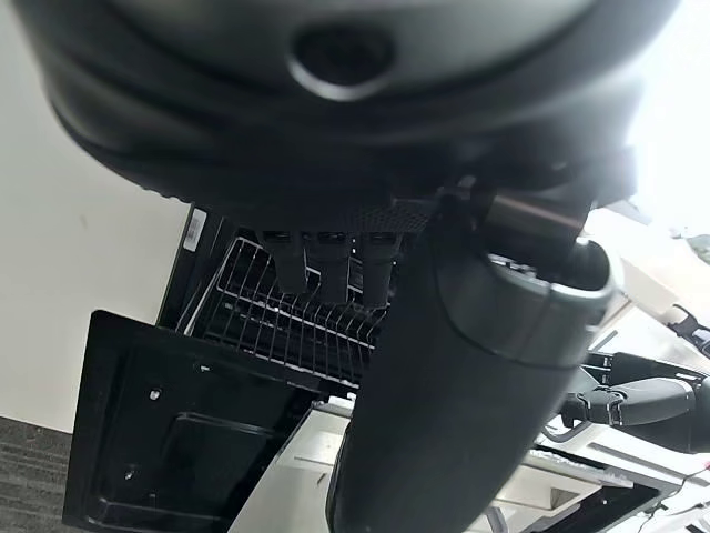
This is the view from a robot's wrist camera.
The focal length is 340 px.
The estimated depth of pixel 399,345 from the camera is 2.7 in.
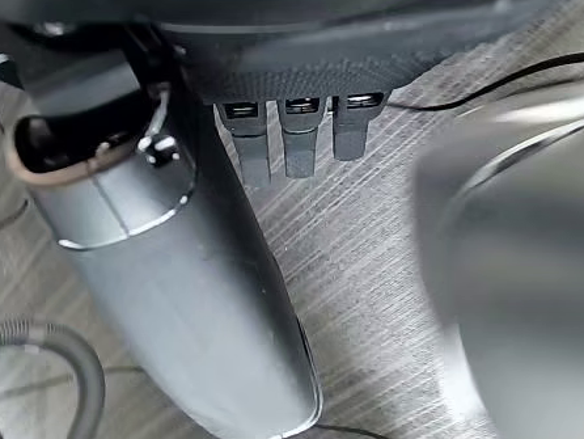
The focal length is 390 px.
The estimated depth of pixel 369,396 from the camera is 26.2 in.
